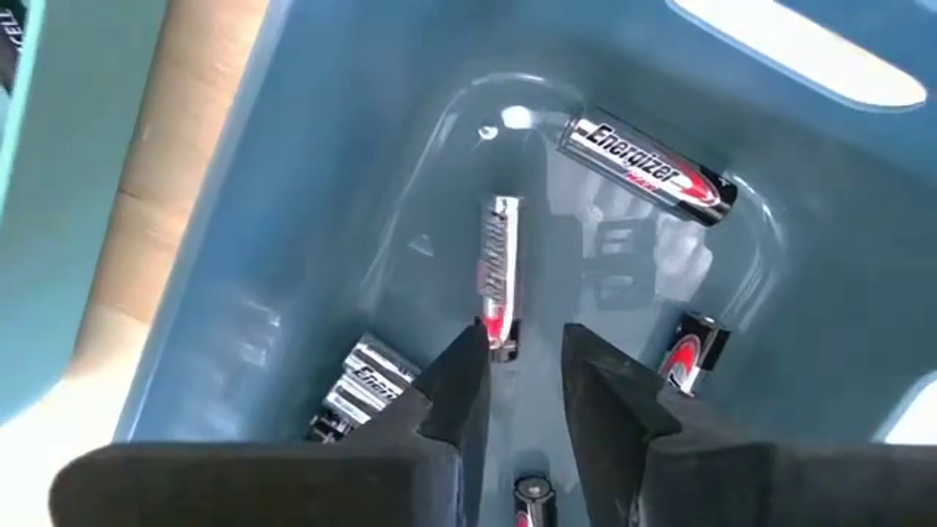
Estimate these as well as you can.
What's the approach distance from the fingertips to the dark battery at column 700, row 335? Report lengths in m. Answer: 0.029 meters
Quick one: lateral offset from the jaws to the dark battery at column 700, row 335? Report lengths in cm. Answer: Right by 5.7 centimeters
